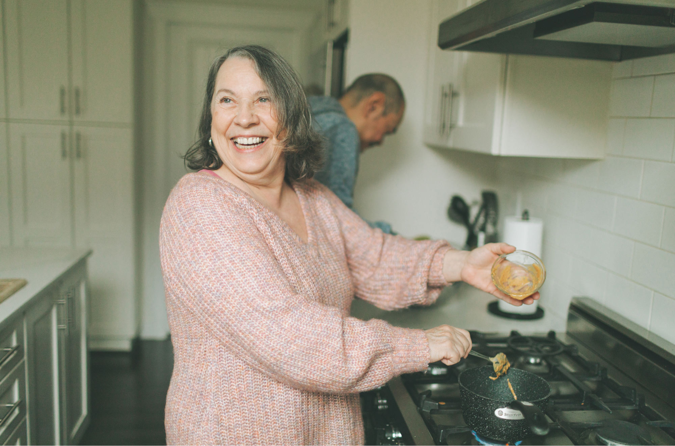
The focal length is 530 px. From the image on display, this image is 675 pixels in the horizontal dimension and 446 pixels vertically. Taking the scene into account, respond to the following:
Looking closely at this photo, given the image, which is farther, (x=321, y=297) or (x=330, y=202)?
(x=330, y=202)

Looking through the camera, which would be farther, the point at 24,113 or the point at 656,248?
the point at 24,113

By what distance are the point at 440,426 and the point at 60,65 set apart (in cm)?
278

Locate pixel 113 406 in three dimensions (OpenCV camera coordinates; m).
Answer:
(-1.10, 0.90, 2.61)

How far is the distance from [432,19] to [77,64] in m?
1.94

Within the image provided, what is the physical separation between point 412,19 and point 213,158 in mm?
1442

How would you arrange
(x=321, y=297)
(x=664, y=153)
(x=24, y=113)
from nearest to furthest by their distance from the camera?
1. (x=321, y=297)
2. (x=664, y=153)
3. (x=24, y=113)

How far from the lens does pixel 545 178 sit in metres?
1.85

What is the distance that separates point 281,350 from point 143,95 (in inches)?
111

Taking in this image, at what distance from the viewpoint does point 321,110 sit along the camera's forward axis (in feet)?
5.54

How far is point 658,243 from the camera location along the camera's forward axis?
1.26 meters

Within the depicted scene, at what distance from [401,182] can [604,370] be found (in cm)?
130

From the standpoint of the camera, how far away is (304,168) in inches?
48.5

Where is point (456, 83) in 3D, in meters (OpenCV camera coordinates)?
(0.42, -0.50, 1.90)

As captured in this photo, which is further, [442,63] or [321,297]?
[442,63]

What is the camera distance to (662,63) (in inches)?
48.6

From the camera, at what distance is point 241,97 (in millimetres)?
1024

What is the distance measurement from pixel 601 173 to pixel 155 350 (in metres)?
2.75

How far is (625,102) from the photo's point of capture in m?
1.40

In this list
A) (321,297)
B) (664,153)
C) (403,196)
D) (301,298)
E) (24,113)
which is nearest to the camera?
(301,298)

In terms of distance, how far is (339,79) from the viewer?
238 centimetres

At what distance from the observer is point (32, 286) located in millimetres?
1576

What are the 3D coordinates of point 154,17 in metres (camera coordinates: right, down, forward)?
(-1.11, -1.24, 3.22)
